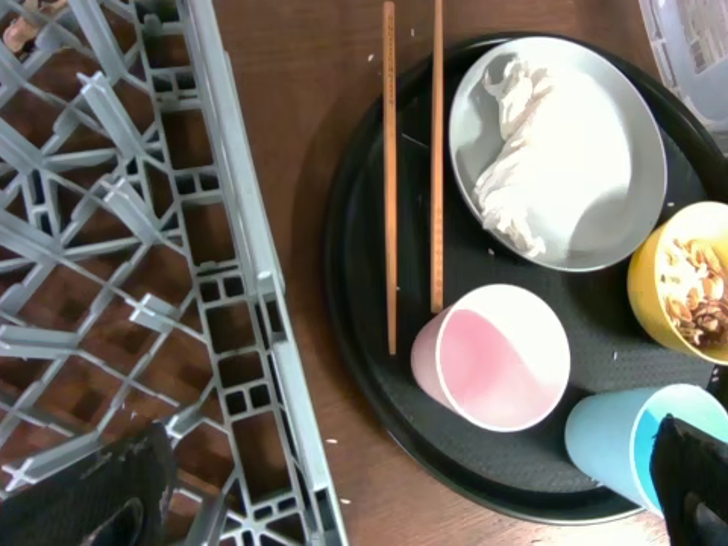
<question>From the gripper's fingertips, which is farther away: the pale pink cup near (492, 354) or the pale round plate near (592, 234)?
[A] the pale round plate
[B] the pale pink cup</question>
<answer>A</answer>
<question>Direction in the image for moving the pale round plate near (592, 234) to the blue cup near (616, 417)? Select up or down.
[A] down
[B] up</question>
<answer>A</answer>
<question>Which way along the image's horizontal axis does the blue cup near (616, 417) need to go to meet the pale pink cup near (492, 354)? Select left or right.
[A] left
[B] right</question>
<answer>A</answer>
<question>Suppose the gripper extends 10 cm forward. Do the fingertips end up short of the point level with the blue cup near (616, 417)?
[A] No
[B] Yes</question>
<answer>B</answer>
